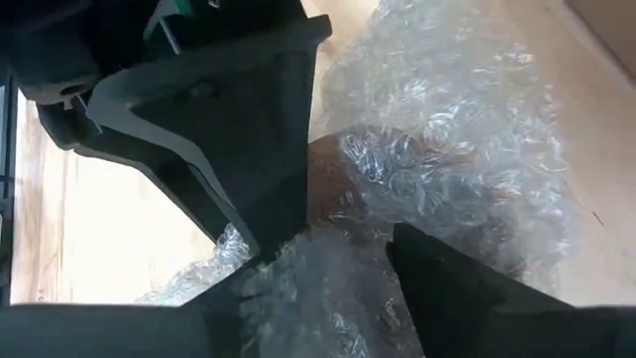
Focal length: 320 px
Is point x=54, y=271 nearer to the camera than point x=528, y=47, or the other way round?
Point x=528, y=47, I think.
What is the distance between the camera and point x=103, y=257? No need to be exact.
I'd say 239 mm.
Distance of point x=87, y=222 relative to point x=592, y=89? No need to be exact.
About 352 mm apart.
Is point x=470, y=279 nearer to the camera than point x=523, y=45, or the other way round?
Point x=470, y=279 is nearer.
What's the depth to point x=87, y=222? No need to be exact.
Maybe 253 mm.
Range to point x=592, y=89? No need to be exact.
Somewhere near 174 mm.
